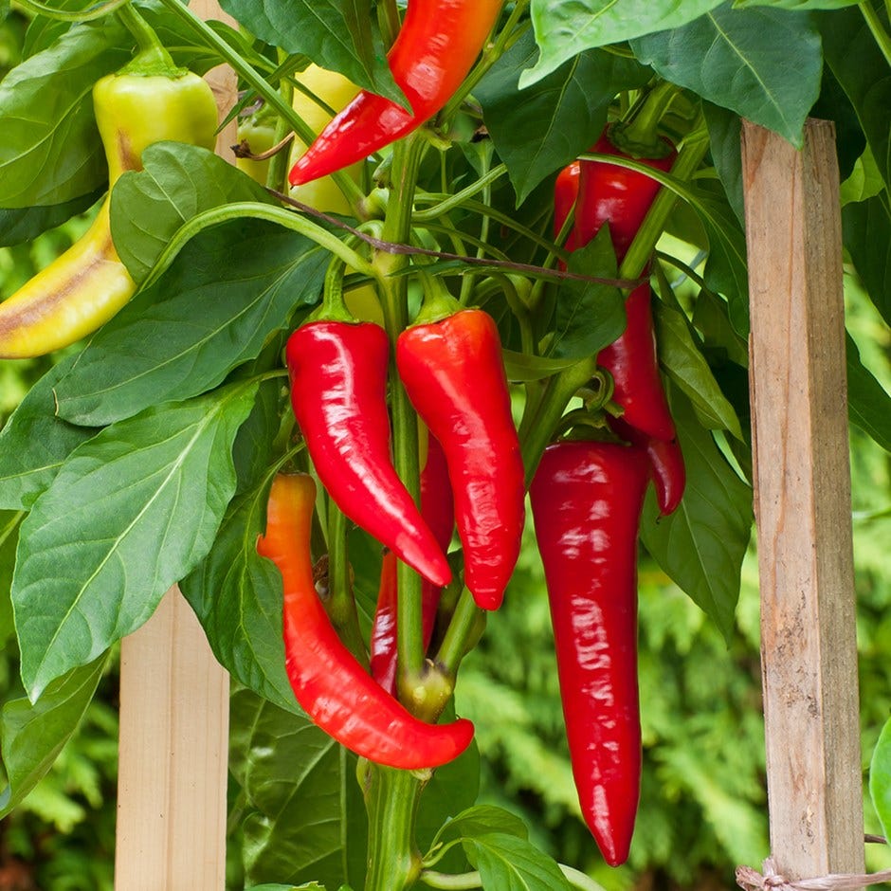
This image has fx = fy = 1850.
> For the wooden stake at (805, 501) and the red chili pepper at (595, 620), whose distance to the camera is larger?
the red chili pepper
> depth from camera for the thin green stem at (401, 401)
0.61 m
> From this photo, how wide is the wooden stake at (805, 501)?
0.03 m
> Determine the distance from the broad green leaf at (123, 530) to the thin green stem at (401, 401).
0.10 m
